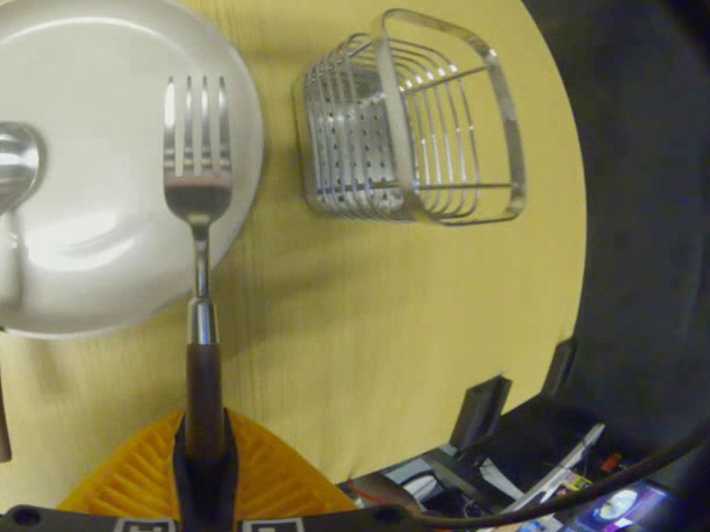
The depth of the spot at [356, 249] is 10.0 inches.
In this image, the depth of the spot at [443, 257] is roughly 11.7 inches.
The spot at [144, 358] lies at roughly 7.5 inches from the camera.
